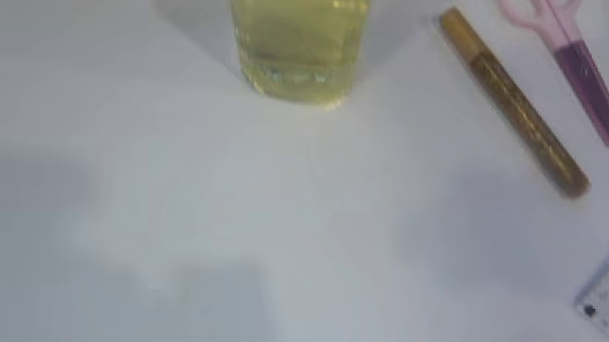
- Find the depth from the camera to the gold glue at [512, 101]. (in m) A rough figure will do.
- About 0.31 m.
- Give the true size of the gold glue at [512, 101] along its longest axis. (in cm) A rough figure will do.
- About 13 cm.
